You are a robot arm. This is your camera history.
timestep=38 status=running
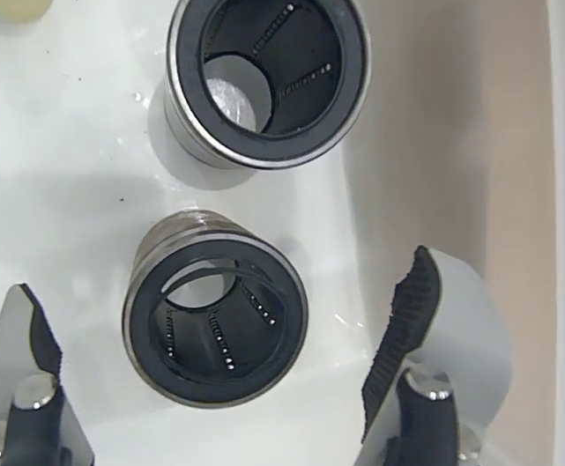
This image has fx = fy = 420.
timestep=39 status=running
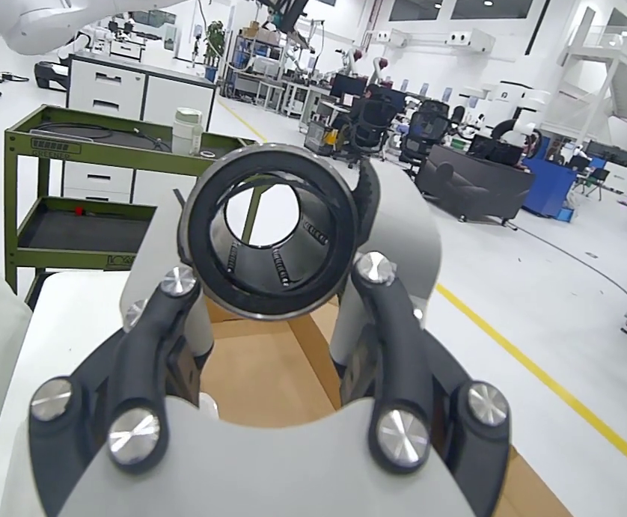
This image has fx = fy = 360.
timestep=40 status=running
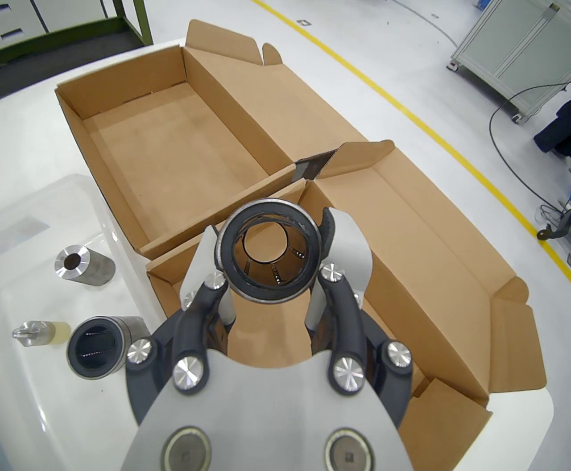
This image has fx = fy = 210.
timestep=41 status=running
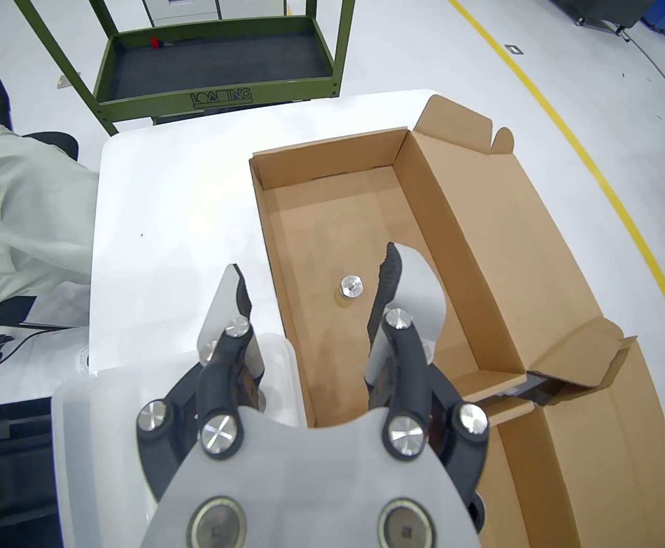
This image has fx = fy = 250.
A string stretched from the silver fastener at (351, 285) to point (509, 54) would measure 2425 millimeters.
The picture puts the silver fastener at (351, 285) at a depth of 269 millimeters.
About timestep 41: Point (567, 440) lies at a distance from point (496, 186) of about 331 millimeters.
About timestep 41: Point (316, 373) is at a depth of 282 millimeters.
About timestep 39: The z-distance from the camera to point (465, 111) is 4328 millimeters.
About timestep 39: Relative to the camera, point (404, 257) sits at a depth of 100 millimeters.
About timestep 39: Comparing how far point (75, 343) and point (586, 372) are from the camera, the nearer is point (75, 343).
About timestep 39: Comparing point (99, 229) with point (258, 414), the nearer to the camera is point (258, 414).
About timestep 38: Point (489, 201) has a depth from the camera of 119 millimeters.
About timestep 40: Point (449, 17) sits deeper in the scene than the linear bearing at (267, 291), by 3036 millimeters.
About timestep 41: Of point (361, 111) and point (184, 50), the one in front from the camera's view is point (361, 111).
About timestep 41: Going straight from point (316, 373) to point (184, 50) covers 1018 millimeters.
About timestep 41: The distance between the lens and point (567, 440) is 216 millimeters.
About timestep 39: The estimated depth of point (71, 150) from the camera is 792 millimeters.
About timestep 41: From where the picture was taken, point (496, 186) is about 370 millimeters away.
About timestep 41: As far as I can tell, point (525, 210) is 380 millimeters from the camera.
